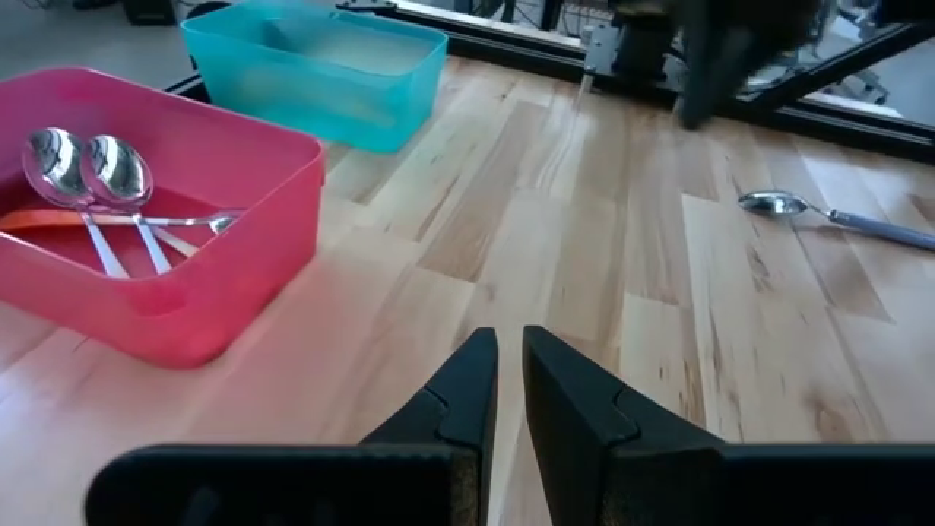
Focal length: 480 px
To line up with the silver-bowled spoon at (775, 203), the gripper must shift right.
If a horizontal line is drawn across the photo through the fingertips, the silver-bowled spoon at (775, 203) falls above it.
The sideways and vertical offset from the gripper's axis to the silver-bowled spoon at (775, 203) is 24 centimetres to the right and 3 centimetres down.
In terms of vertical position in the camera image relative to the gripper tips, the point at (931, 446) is further down.
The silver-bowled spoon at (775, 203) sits 39 centimetres from the camera.
